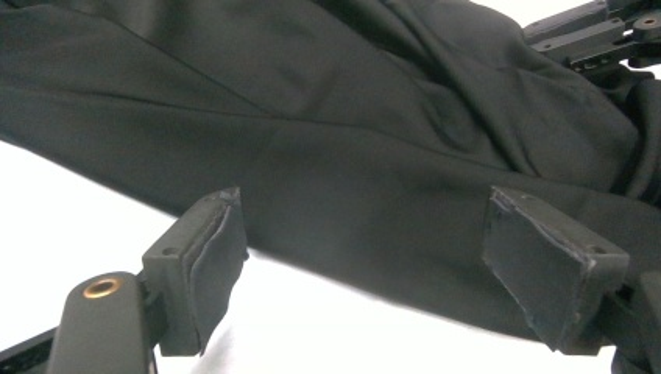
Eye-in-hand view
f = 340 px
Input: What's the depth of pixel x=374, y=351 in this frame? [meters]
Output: The camera is 0.115 meters from pixel x=374, y=351.
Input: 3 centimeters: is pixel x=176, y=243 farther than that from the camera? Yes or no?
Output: Yes
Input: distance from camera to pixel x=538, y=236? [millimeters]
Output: Depth: 74 millimeters.
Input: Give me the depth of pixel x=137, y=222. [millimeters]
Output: Estimated at 118 millimeters.
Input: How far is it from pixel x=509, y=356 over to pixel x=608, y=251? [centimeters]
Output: Best guess: 7.9 centimeters.
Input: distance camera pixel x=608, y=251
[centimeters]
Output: I'd estimate 6.4 centimeters.
